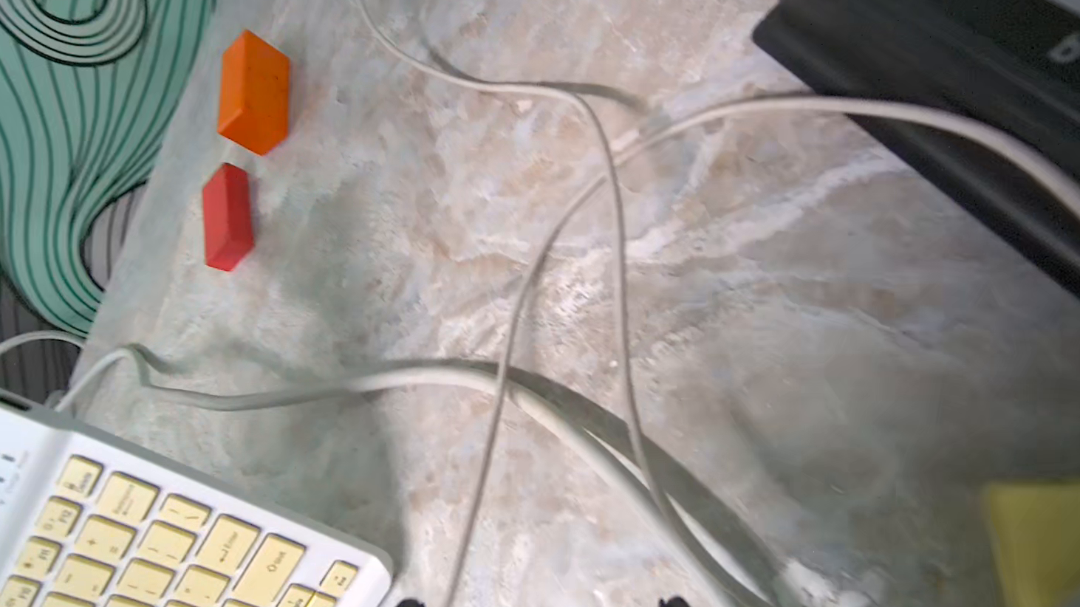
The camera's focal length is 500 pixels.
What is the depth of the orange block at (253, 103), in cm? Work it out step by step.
Actual size ≈ 6.8 cm
Opposite edges: (251, 151), (257, 36)
Size in the image = √((257 - 251)² + (151 - 36)²) = 115 px
Distance = focal length · actual size / size in the image = 500 · 6.8 / 115 = 29.6 cm
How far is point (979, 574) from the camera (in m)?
0.11
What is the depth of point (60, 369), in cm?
48.1
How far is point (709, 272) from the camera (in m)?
0.15
